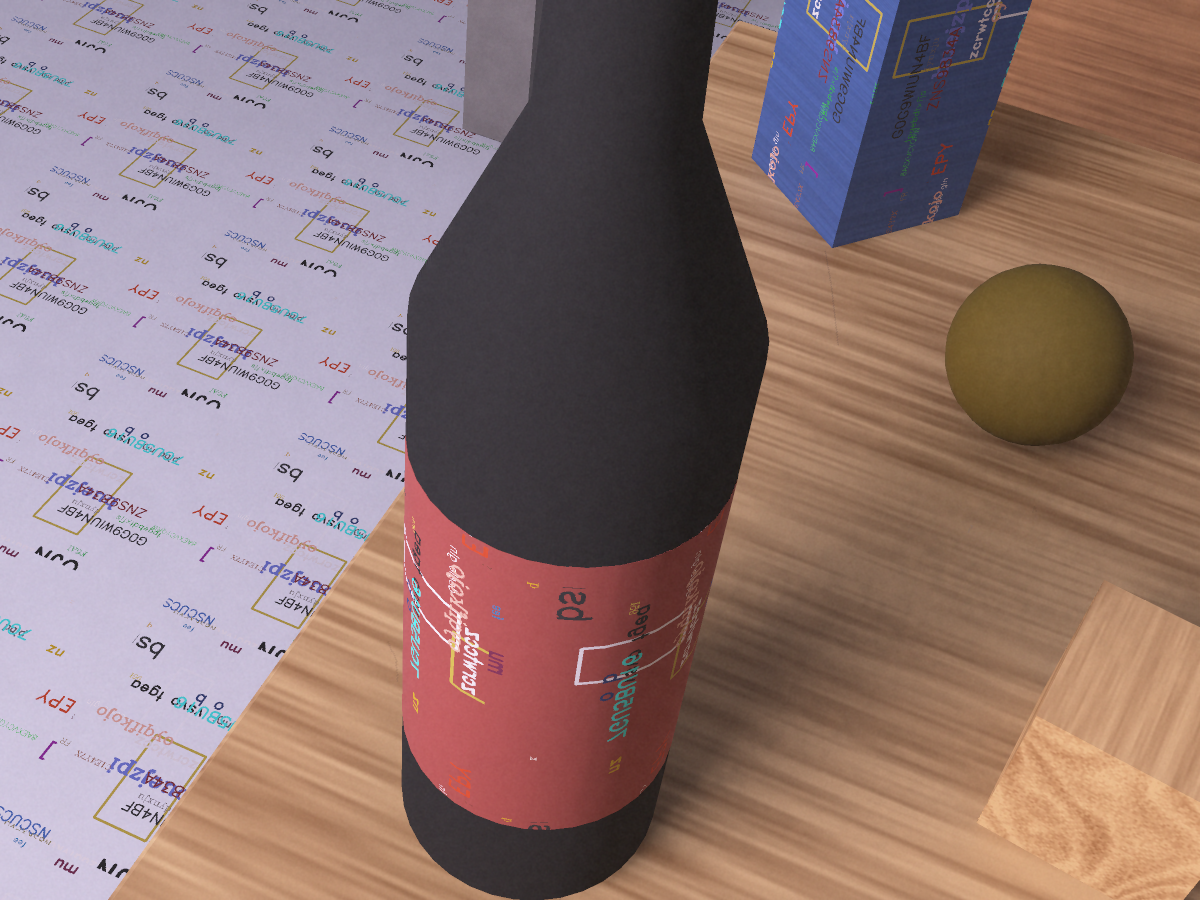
- more distant of the ball near 1039,354 / the spot at 1036,842: the ball near 1039,354
- sensor-to-spot at 783,122 distance: 648 millimetres
- camera range to the spot at 602,460: 293 millimetres
- further back: the spot at 604,569 or the spot at 1158,781: the spot at 1158,781
- the spot at 1176,649 camera depth: 436 millimetres
- depth at the spot at 630,374: 286 millimetres
